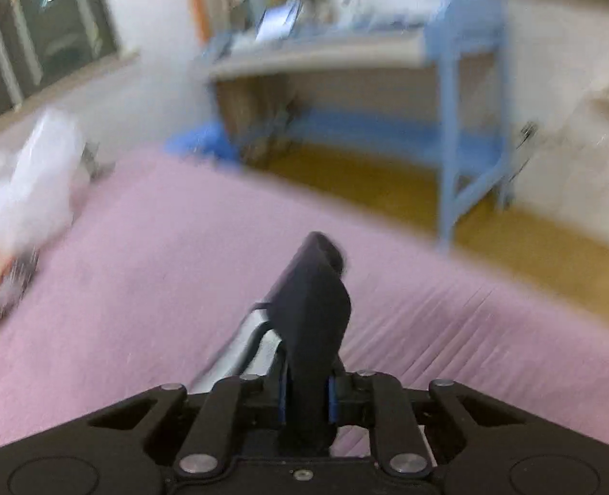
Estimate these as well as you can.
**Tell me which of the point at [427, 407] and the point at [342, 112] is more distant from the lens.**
the point at [342, 112]

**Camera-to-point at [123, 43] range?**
150.5cm

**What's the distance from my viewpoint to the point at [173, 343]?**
32.9cm

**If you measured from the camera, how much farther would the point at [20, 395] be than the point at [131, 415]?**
23.0cm

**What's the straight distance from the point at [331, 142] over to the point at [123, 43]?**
123.3cm

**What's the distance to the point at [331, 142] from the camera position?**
163.3cm

